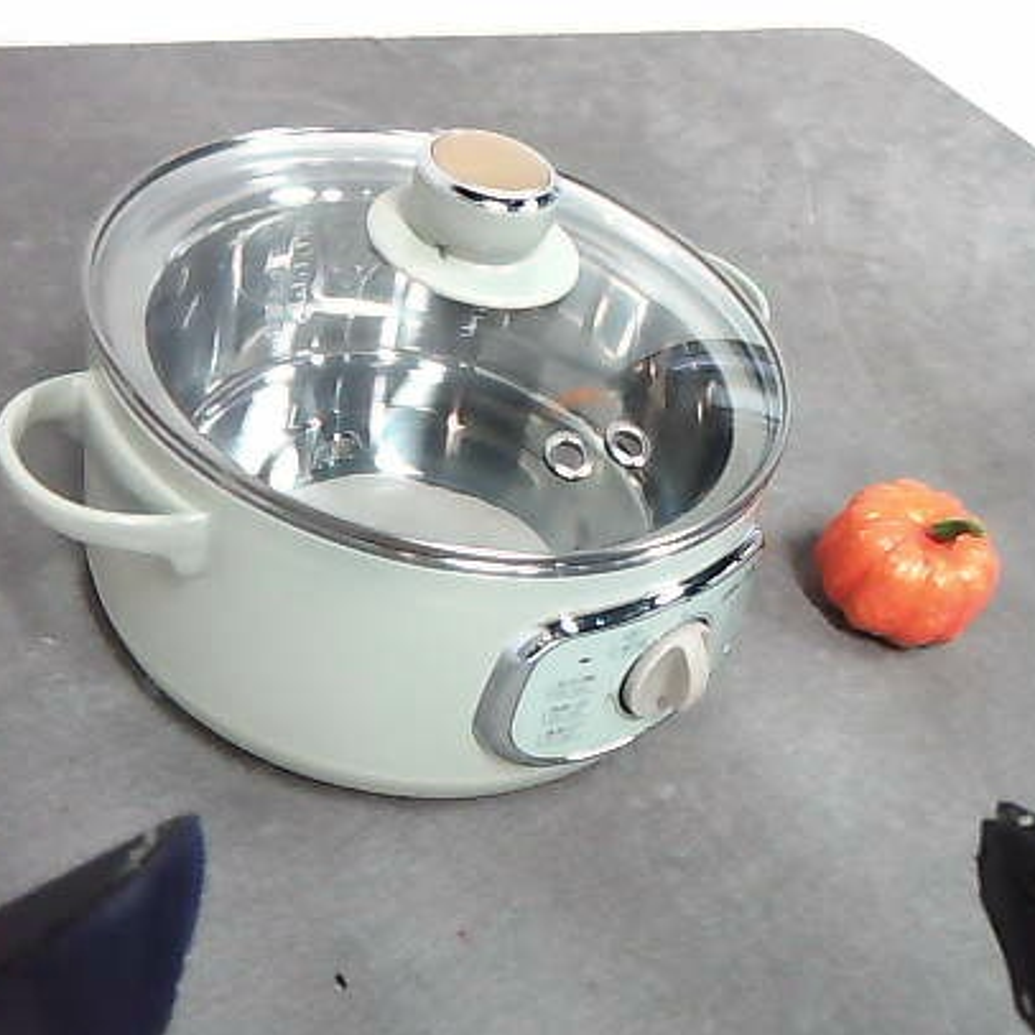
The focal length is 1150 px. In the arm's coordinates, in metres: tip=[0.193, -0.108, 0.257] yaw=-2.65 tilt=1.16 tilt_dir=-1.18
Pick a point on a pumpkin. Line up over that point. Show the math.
Pumpkin: pixel (908, 559)
Where the gripper would land: below the picture
Error right in the picture ≈ 0.191 m
Error up in the picture ≈ 0.310 m
Picture right, in the arm's axes = (cos(yaw), sin(yaw)) = (cos(-2.65), sin(-2.65)) = (-0.882, -0.472)
Picture up, in the arm's axes = (-sin(yaw), cos(yaw)) = (0.472, -0.882)
Move = error right × picture right + error up × picture up = 0.191 × (-0.882, -0.472) + 0.310 × (0.472, -0.882) = (-0.022, -0.364) m
New position = tip + move = (0.193, -0.108) + (-0.022, -0.364) = (0.171, -0.472) m
Distance to move = √((-0.022)² + (-0.364)²) = 0.365 m
Lined up to begin with (within 0.02 m)? 0.365 ≥ 0.02, so no
